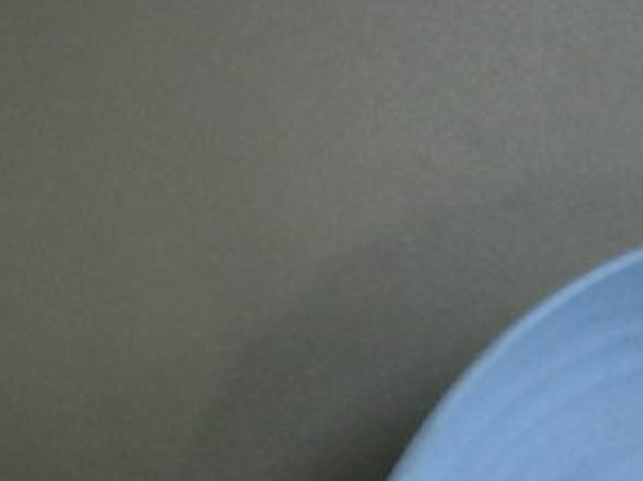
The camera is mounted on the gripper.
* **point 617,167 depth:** 0.244 meters
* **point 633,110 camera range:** 0.250 meters
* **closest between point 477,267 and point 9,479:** Point 9,479
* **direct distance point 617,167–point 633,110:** 0.016 meters
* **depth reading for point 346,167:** 0.220 meters
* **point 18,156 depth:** 0.197 meters
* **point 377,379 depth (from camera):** 0.209 meters
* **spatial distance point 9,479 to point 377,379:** 0.076 meters
